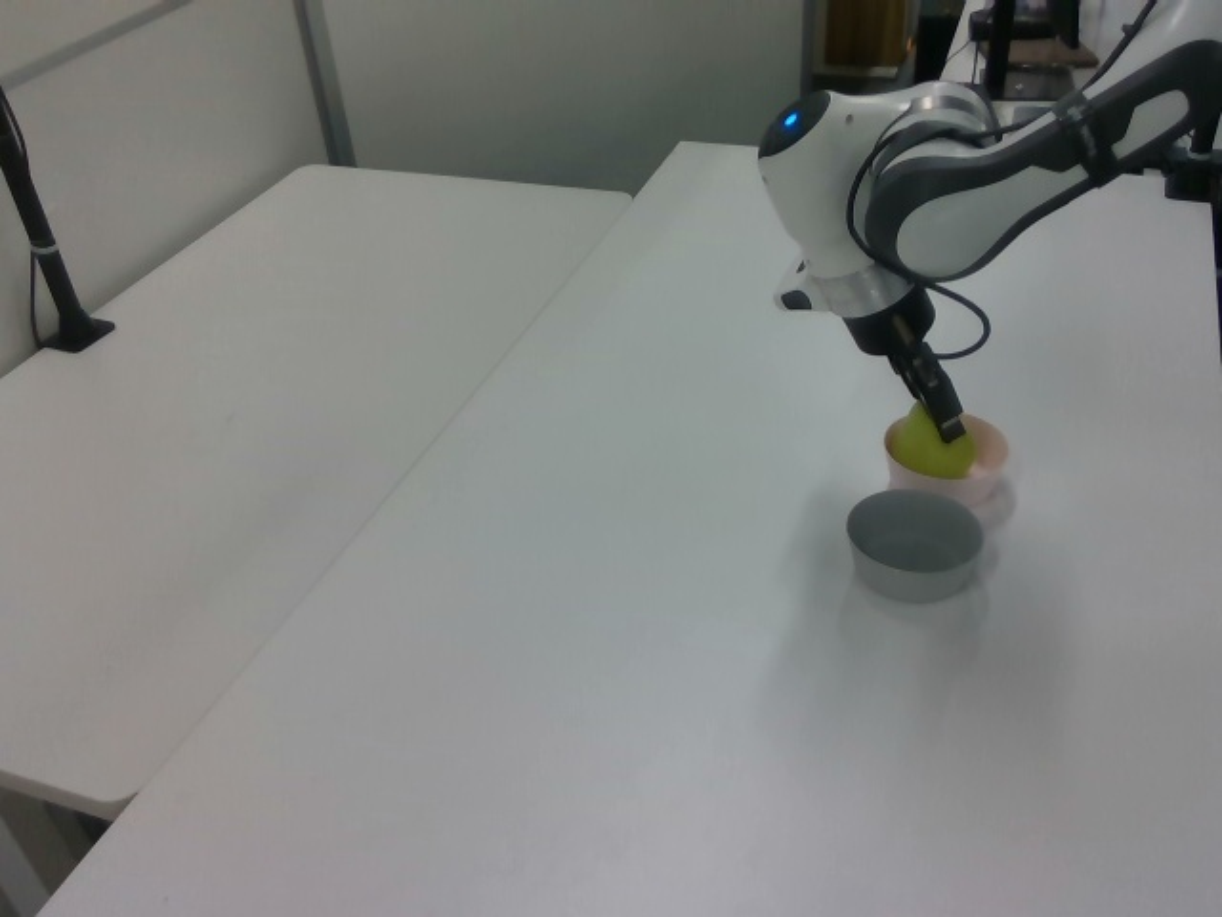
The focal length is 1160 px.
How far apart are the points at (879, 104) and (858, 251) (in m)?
0.117
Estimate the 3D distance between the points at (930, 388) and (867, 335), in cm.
7.2
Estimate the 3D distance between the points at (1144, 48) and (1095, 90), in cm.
3.9
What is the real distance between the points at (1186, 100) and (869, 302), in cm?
28.6
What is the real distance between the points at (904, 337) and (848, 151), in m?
0.183
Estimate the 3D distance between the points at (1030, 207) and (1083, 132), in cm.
6.0
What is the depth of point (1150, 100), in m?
0.771
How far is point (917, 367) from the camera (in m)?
1.030
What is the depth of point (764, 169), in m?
0.927
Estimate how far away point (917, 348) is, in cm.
102.1
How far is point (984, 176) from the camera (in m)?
0.810
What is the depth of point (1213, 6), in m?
0.758
